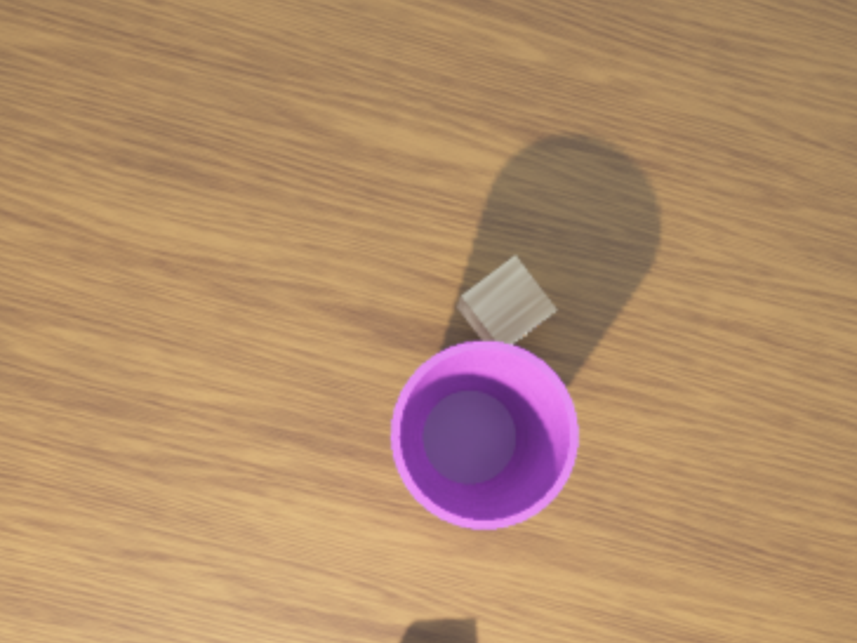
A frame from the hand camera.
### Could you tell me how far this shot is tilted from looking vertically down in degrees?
9°

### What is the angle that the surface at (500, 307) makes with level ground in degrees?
0°

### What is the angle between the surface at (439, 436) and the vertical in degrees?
90°

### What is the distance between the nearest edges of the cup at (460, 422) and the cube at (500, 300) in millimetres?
11 mm

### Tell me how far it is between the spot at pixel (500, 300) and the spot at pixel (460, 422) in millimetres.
60 mm

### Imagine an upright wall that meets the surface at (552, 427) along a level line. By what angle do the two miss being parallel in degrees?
8°

